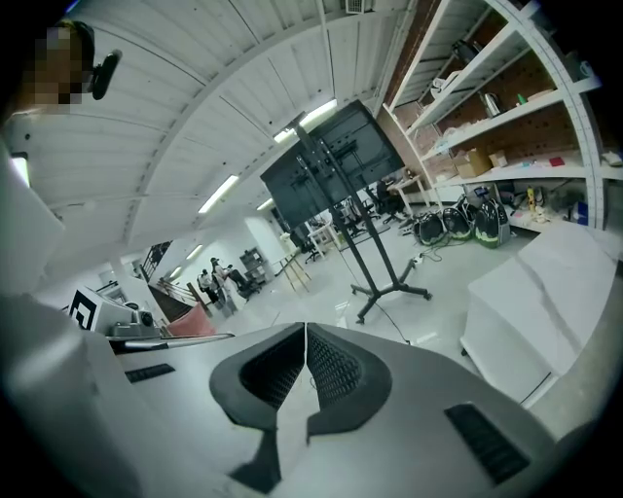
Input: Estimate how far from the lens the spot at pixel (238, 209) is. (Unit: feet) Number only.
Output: 15.7
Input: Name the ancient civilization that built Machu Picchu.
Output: Machu Picchu was built by the Inca.
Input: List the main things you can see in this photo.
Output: Screen on a wheeled stand, shelves, bags, ceiling lights, people, gripper
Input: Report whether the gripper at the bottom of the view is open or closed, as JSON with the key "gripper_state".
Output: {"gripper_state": "closed"}
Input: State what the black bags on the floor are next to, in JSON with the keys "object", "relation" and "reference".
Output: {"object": "black bags", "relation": "next to", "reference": "shelves"}
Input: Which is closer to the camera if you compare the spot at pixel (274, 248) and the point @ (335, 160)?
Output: point @ (335, 160)
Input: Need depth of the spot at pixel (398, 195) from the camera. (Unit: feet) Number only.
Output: 10.1
